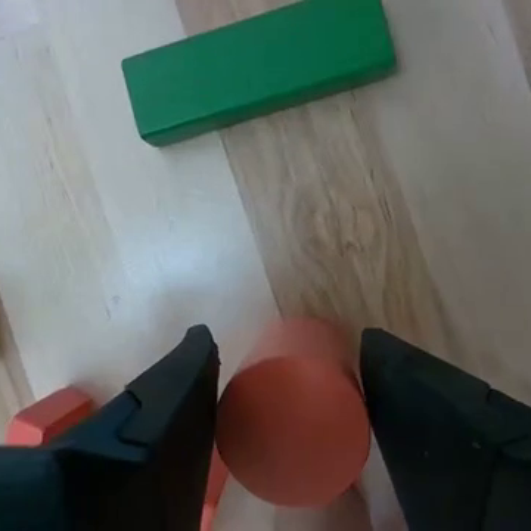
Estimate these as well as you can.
Query: If you crop this photo a little at a time from the top edge, which of the green bar or the upright red cylinder at [292, 421] gets cut off first?
A. the green bar
B. the upright red cylinder
Result: A
Query: Were the photo printed and hung upside down on a wall, which of the green bar or the upright red cylinder at [292, 421] would be seen nearer the ceiling?
A. the upright red cylinder
B. the green bar
Result: A
Query: If this scene were split into depth-ordered layers for compositing, would the layer for the green bar sit below the layer for the upright red cylinder at [292, 421]?
A. no
B. yes
Result: B
